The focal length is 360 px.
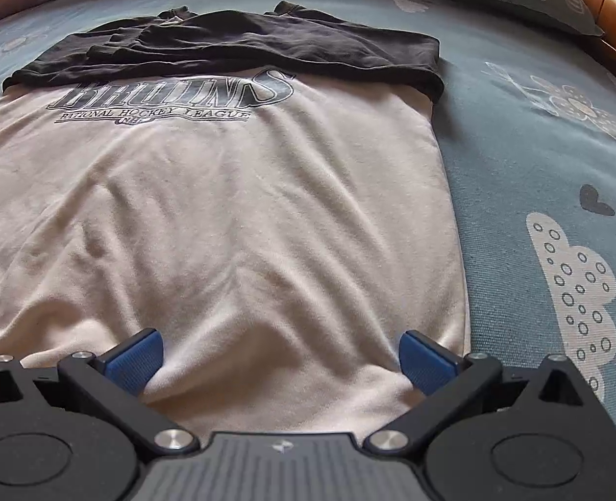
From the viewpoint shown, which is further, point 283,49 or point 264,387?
point 283,49

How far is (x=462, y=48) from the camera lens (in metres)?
0.416

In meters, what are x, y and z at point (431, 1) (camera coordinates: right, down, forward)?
(0.272, -0.526, 0.612)

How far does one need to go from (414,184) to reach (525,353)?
0.115 m

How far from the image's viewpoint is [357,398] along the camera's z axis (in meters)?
0.133

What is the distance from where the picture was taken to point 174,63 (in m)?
0.297

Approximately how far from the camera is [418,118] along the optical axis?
248 mm

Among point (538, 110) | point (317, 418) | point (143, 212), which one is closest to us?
point (317, 418)

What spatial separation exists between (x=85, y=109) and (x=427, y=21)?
1.695 feet

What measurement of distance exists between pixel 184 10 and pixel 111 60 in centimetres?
17.0

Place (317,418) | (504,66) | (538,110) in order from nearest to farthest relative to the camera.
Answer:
(317,418) → (538,110) → (504,66)

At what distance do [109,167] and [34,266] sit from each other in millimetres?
80

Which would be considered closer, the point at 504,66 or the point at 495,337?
the point at 495,337

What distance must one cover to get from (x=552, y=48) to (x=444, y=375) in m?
0.792

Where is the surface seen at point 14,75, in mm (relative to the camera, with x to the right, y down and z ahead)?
(-334, -204, 280)

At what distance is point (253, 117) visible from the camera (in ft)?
0.810

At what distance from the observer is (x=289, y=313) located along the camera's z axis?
15.0 centimetres

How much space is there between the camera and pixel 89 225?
17.2cm

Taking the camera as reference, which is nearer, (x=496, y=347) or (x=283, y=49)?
(x=496, y=347)

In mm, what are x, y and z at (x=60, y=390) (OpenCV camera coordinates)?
(-62, 36, 71)

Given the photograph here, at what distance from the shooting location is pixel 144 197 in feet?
0.620

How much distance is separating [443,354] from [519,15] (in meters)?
0.924

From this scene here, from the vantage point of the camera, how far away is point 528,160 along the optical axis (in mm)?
251
